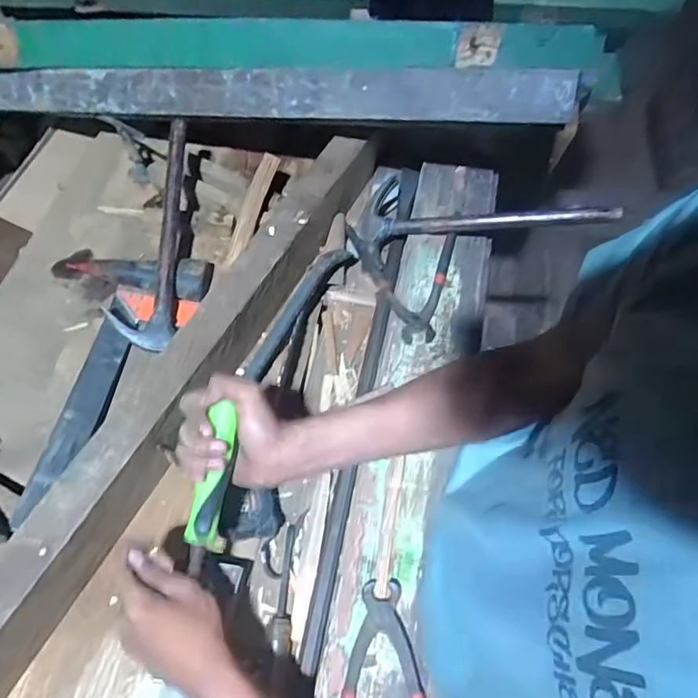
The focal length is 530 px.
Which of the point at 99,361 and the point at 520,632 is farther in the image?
the point at 99,361

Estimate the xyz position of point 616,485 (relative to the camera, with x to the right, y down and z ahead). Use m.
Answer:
(0.130, 0.066, 0.257)

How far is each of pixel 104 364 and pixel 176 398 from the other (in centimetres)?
16.7

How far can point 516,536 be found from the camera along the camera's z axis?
1.115ft

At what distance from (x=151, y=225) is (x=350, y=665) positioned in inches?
22.88

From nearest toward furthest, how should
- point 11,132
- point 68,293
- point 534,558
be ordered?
point 534,558 → point 68,293 → point 11,132

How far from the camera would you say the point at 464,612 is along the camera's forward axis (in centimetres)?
39.8

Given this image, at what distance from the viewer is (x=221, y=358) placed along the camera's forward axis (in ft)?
1.894

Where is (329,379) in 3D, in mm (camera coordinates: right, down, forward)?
(-24, 38, 656)

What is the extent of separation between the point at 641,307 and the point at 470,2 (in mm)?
523

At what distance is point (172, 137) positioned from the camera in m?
0.714

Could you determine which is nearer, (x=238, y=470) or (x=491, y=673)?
(x=491, y=673)

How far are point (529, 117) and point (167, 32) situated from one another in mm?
481

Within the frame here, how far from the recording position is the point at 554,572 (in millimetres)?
290

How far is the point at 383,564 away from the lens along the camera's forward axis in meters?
0.512

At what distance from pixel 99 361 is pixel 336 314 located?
29.4 cm

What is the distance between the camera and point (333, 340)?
26.80 inches

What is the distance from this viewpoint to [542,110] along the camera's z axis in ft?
1.866

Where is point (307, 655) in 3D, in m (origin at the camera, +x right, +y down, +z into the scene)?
(-0.040, 0.295, 0.510)

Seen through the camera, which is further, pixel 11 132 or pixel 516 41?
pixel 11 132

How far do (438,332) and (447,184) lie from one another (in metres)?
0.251

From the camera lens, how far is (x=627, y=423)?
270 millimetres

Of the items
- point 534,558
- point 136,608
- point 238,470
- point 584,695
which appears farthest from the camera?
point 238,470
